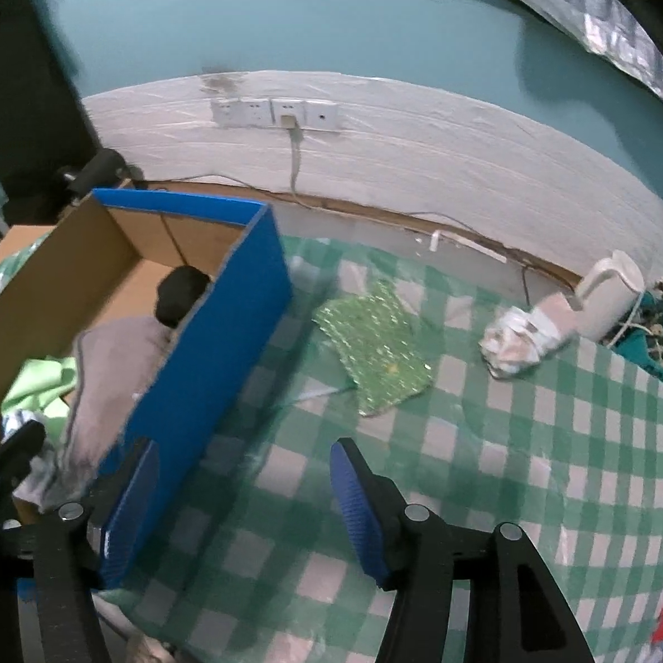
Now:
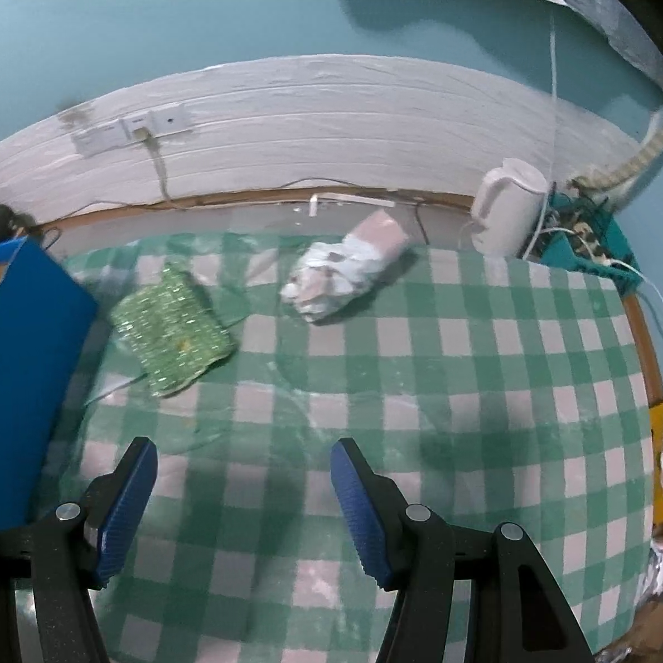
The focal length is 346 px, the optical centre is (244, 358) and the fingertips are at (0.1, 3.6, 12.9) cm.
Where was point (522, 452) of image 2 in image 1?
[602, 522]
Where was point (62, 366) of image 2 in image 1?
[251, 354]
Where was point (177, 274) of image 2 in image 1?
[390, 294]
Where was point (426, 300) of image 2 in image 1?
[569, 380]
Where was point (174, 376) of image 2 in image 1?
[379, 398]
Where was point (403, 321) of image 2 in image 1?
[552, 394]
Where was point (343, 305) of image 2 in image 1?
[522, 370]
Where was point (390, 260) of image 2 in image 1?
[562, 341]
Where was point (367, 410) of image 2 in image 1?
[518, 464]
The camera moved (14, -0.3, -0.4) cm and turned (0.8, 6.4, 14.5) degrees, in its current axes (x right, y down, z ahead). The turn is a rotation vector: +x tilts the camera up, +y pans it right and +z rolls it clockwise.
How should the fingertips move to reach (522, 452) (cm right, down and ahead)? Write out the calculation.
Match in image 1: (602, 522)
Lens distortion: too large to triangulate
Estimated depth ≈ 21.0 cm
Right of the camera ≈ 23.2 cm
Down from the camera ≈ 7.8 cm
From the fingertips = (right, down, depth) - fingertips = (23.2, 7.8, 21.0) - (0.1, 3.6, 12.9) = (23.1, 4.2, 8.1) cm
If I closed now, would that point be between the fingertips? no
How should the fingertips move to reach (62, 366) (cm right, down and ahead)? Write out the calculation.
Match in image 1: (251, 354)
Lens distortion: too large to triangulate
Estimated depth ≈ 28.6 cm
Right of the camera ≈ -16.6 cm
Down from the camera ≈ 0.7 cm
From the fingertips = (right, down, depth) - fingertips = (-16.6, 0.7, 28.6) - (0.1, 3.6, 12.9) = (-16.7, -2.9, 15.7) cm
If I closed now, would that point be between the fingertips? no
